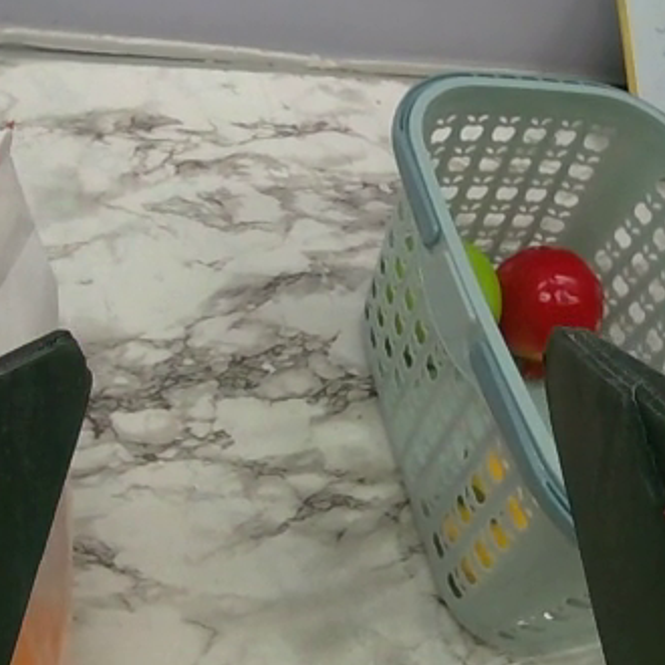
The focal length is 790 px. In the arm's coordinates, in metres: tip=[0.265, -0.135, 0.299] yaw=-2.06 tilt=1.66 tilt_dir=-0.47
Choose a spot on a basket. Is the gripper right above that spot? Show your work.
Basket: pixel (512, 162)
Spot straight below the gripper: below the image
Error right in the image ≈ 0.159 m
Error up in the image ≈ 0.295 m
Image right, in the arm's axes = (cos(yaw), sin(yaw)) = (cos(-2.06), sin(-2.06)) = (-0.470, -0.883)
Image up, in the arm's axes = (-sin(yaw), cos(yaw)) = (0.883, -0.470)
Move = error right * image right + error up * image up = 0.159 * (-0.470, -0.883) + 0.295 * (0.883, -0.470) = (0.186, -0.279) m
Target = tip + move = (0.265, -0.135) + (0.186, -0.279) = (0.451, -0.414) m
Distance to move = sqrt(0.186^2 + (-0.279)^2) = 0.335 m
Lined up (within 0.02 m)? 0.335 >= 0.02, so no
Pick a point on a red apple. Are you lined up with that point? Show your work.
Red apple: pixel (553, 289)
Spot straight below the gripper: below the image
Error right in the image ≈ 0.196 m
Error up in the image ≈ 0.237 m
Image right, in the arm's axes = (cos(yaw), sin(yaw)) = (cos(-2.06), sin(-2.06)) = (-0.470, -0.883)
Image up, in the arm's axes = (-sin(yaw), cos(yaw)) = (0.883, -0.470)
Move = error right * image right + error up * image up = 0.196 * (-0.470, -0.883) + 0.237 * (0.883, -0.470) = (0.117, -0.284) m
Target = tip + move = (0.265, -0.135) + (0.117, -0.284) = (0.382, -0.419) m
Distance to move = sqrt(0.117^2 + (-0.284)^2) = 0.307 m
Lined up (within 0.02 m)? 0.307 >= 0.02, so no
